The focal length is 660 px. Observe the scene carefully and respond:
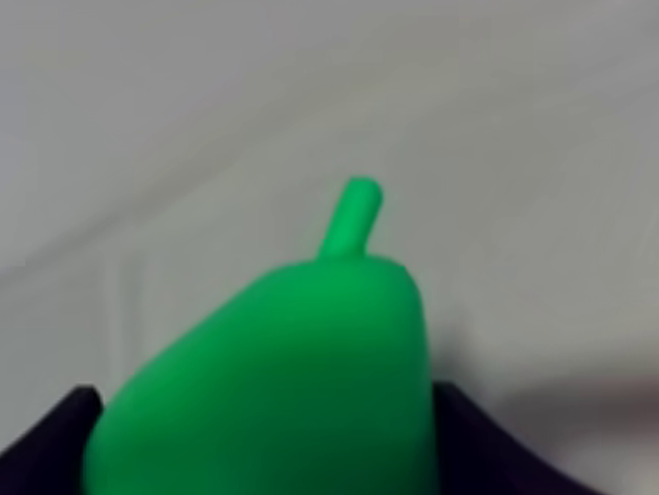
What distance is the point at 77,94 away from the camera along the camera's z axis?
15.73 inches

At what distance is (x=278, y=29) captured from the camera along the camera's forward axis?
1.318 feet

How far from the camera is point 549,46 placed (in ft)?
1.451

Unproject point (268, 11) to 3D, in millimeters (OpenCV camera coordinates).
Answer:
(-36, -146, 387)

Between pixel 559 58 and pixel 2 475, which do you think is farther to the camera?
pixel 559 58

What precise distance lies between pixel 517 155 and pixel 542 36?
0.333 ft

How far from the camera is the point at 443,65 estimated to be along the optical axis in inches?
17.93

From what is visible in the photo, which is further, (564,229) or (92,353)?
(92,353)

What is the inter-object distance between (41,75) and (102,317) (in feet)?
0.607

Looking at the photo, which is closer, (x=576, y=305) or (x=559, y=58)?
(x=576, y=305)

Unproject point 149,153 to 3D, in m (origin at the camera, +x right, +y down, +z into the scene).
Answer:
(-0.128, -0.068, 0.459)

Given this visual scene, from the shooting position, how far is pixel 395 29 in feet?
1.395

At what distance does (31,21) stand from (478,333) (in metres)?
0.321

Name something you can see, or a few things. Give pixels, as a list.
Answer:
- pear (268, 434)

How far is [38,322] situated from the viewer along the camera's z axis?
48.6 cm

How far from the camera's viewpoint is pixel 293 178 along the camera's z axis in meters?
0.464

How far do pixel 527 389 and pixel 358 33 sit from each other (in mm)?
248

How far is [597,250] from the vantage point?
1.222 ft
